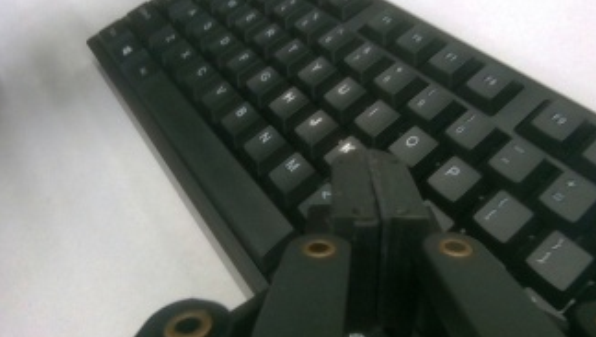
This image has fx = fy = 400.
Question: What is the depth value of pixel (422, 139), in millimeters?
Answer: 137mm

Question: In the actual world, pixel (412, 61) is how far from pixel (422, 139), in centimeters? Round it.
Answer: 4cm

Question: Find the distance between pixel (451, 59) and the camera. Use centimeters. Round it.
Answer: 15cm

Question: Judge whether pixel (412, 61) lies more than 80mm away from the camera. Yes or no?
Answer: yes

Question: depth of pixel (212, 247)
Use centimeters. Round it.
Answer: 16cm

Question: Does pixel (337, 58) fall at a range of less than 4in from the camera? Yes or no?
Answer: no

